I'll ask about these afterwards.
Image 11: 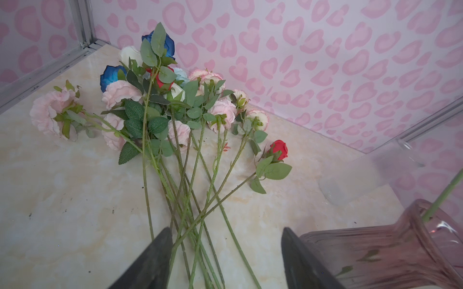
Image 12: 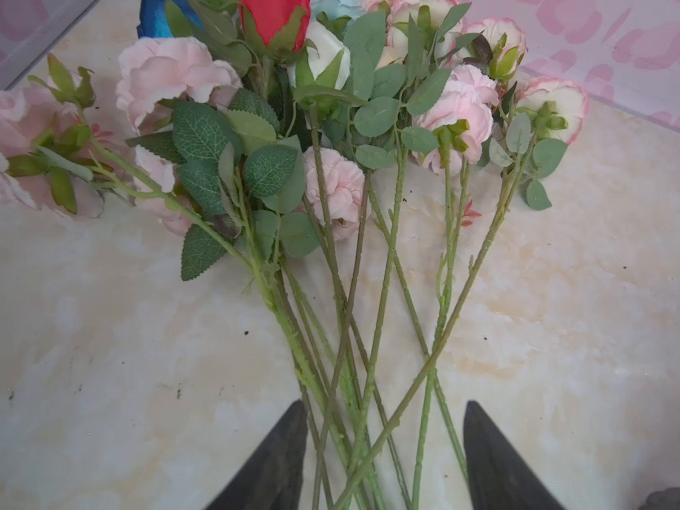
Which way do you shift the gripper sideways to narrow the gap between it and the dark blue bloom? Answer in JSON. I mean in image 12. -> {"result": "left"}
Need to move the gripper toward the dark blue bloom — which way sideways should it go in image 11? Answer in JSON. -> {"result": "left"}
